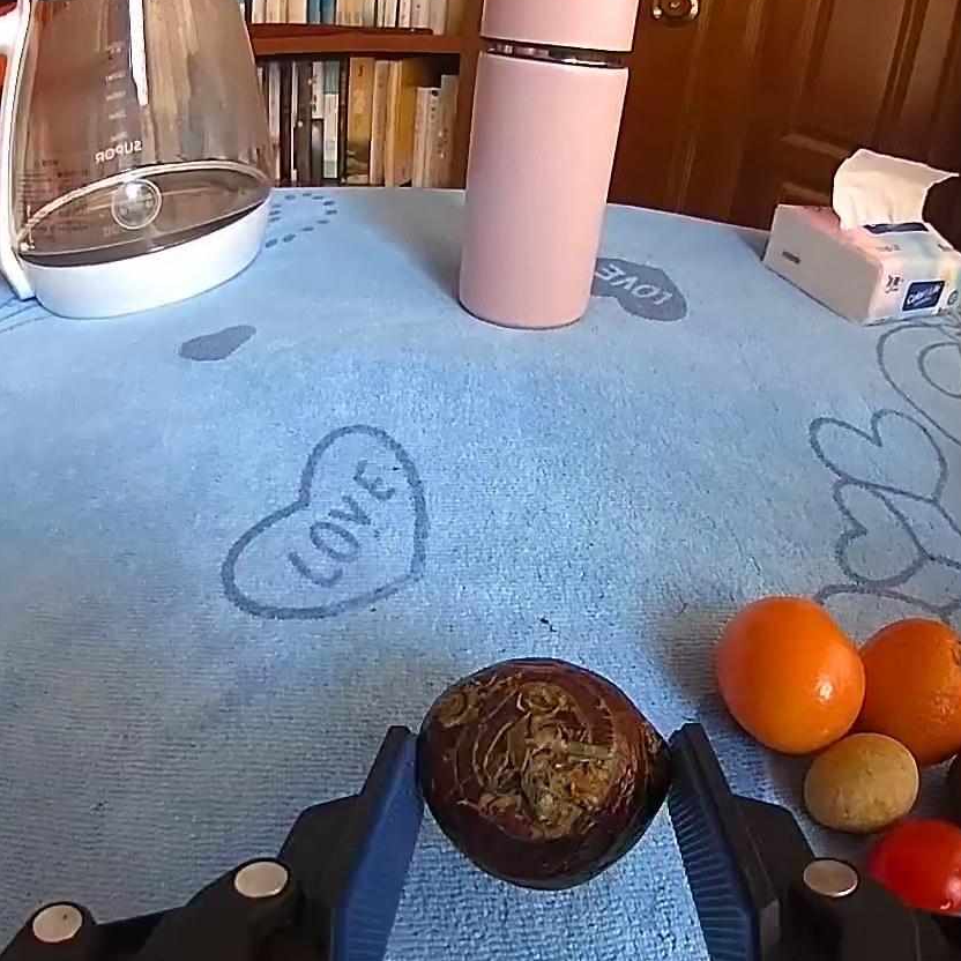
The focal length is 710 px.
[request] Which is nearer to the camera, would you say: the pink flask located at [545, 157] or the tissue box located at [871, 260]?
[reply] The pink flask is closer.
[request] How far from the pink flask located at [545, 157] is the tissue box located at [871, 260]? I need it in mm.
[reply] About 217 mm apart.
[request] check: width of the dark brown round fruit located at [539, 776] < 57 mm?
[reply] Yes.
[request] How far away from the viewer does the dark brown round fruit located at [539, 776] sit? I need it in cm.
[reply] Depth: 10.6 cm.
